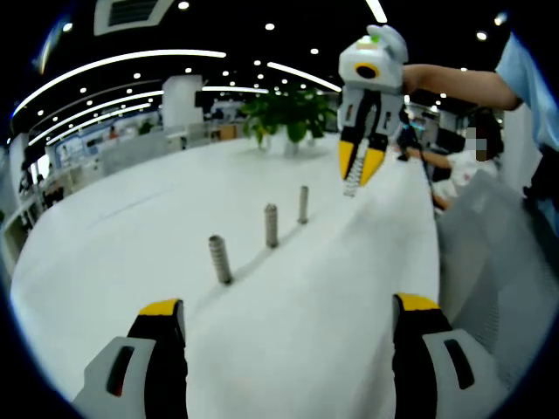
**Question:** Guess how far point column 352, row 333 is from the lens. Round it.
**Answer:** Maybe 13 centimetres.

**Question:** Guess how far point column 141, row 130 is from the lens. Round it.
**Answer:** Maybe 201 centimetres.

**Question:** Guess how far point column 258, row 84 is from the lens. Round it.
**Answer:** Maybe 491 centimetres.

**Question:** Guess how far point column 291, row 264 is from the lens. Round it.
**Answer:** Maybe 21 centimetres.

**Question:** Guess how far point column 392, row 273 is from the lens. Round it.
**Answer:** Maybe 19 centimetres.

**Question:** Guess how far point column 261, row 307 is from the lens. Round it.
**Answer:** Maybe 16 centimetres.

